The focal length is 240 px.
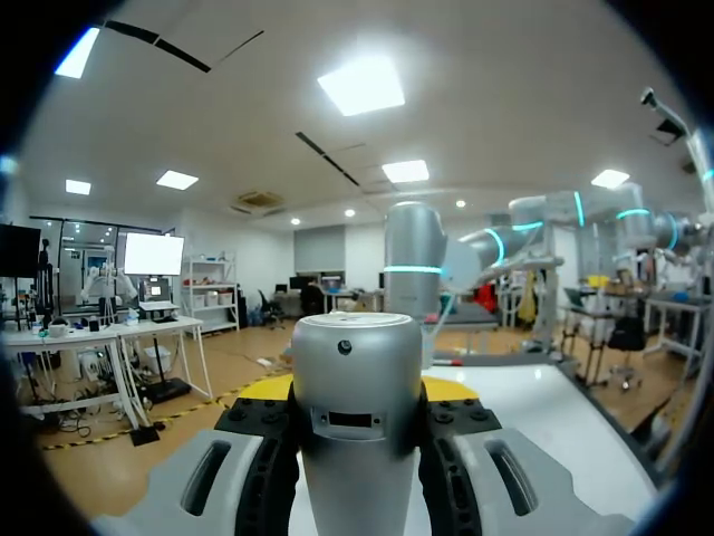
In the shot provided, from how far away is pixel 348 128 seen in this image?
216.3 cm

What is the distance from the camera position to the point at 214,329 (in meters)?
4.00

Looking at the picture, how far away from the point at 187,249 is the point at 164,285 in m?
2.68

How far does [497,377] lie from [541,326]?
1.86m

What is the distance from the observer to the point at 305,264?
18.855 feet

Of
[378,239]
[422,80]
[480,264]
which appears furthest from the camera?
[378,239]

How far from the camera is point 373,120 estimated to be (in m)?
2.01

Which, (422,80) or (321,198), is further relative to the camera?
(321,198)

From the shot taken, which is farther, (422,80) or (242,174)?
(242,174)

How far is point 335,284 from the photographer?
210.78 inches

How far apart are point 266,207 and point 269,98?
3.07 metres

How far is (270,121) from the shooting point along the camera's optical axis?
1854 millimetres

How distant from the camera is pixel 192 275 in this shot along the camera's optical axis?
378.5 centimetres

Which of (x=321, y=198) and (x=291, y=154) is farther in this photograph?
(x=321, y=198)

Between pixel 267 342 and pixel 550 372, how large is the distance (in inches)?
155.87

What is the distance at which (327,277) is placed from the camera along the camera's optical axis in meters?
5.41

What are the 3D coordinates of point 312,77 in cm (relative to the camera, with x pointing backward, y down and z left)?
(-135.6, -158.0, 39.5)

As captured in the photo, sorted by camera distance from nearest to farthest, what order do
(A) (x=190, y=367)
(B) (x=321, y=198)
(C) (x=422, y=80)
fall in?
1. (C) (x=422, y=80)
2. (A) (x=190, y=367)
3. (B) (x=321, y=198)

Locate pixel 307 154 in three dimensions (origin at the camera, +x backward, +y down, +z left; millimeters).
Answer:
(-2620, -1517, 688)

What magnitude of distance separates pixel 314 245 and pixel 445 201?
3231mm

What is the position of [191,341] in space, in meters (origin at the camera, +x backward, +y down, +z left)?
(-3.247, 1.137, 3.004)

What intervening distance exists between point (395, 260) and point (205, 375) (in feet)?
6.49

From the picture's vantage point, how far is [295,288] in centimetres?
568.9
